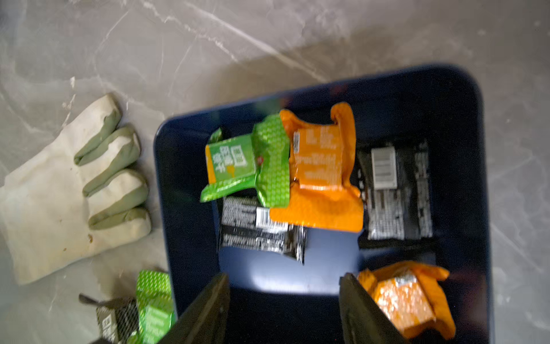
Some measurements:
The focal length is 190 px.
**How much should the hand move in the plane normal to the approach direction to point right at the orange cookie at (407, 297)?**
right by 8.8 centimetres; down by 4.3 centimetres

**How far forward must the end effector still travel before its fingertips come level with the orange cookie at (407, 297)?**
2.1 centimetres

